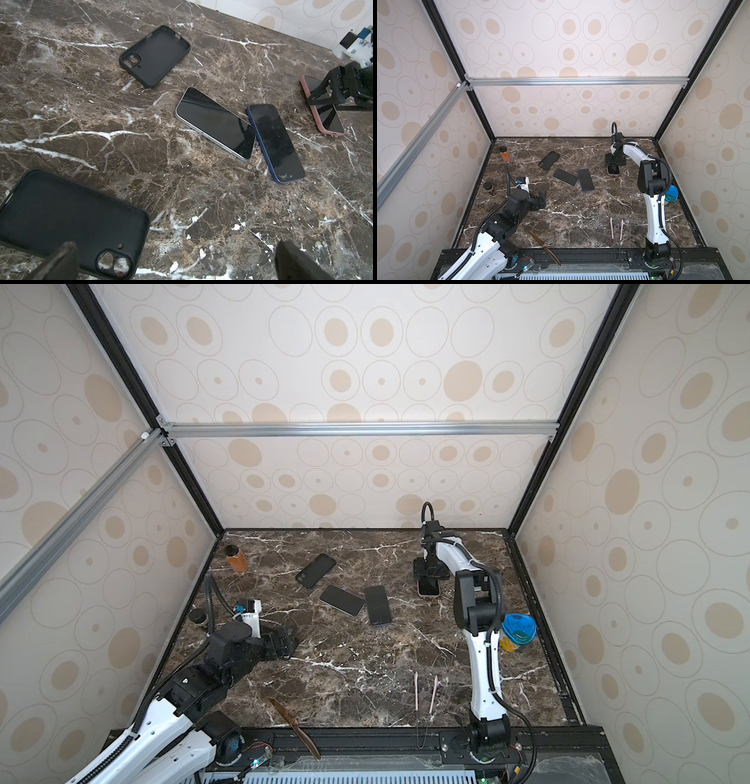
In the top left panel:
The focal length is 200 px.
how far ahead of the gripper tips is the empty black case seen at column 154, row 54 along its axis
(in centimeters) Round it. 33 centimeters ahead.
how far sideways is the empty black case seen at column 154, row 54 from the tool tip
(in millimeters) 37 millimeters to the left, roughly.
